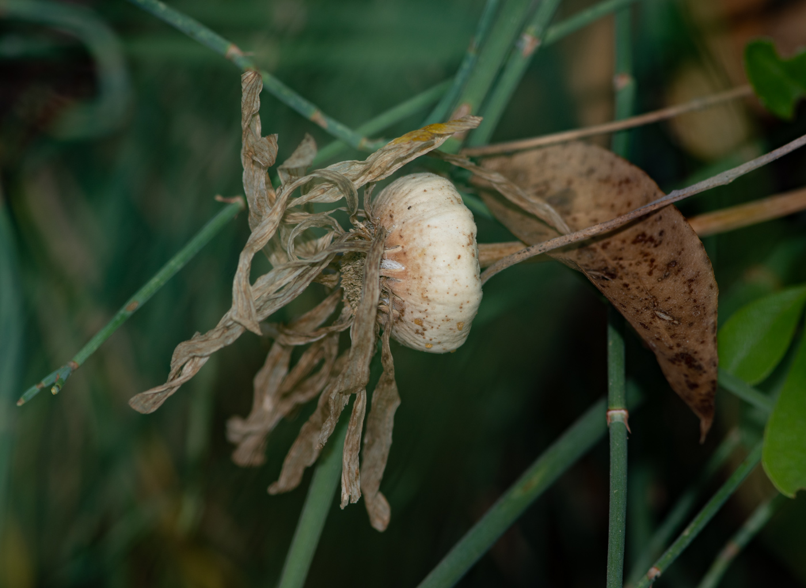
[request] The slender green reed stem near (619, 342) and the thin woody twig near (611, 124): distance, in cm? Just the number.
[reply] 3.1
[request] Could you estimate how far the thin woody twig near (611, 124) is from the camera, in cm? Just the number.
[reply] 9.2
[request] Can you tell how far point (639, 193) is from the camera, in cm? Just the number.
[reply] 7.8
